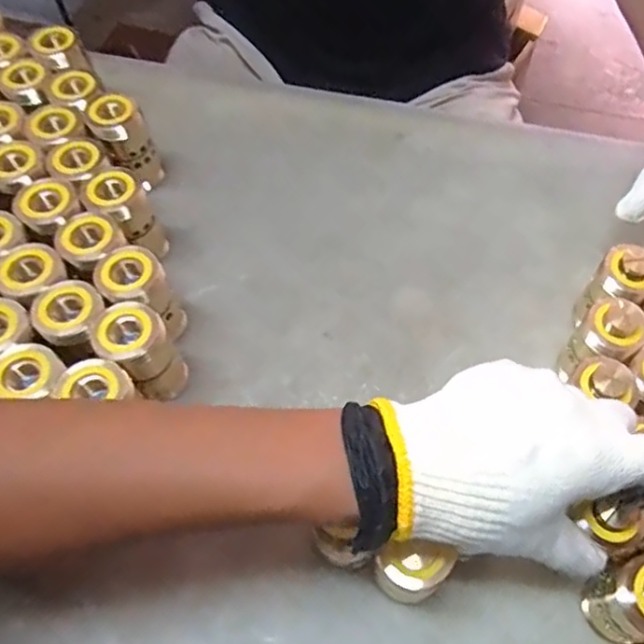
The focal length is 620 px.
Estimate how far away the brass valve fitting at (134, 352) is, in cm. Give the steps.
Edge pixels: (102, 314), (186, 386)
Physical span: about 7.1 cm
Span in the image = sqrt((186 - 102)^2 + (386 - 314)^2) = 111 px
Depth = focal length * physical span / span in the image = 620 * 7.1 / 111 = 39.7 cm
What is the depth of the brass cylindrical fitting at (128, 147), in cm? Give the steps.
Edge pixels: (97, 96), (160, 180)
Physical span: about 8.2 cm
Span in the image = sqrt((160 - 97)^2 + (180 - 96)^2) = 105 px
Depth = focal length * physical span / span in the image = 620 * 8.2 / 105 = 48.4 cm
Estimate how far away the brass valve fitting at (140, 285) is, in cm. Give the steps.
Edge pixels: (94, 267), (186, 322)
Physical span: about 7.2 cm
Span in the image = sqrt((186 - 94)^2 + (322 - 267)^2) = 107 px
Depth = focal length * physical span / span in the image = 620 * 7.2 / 107 = 41.7 cm
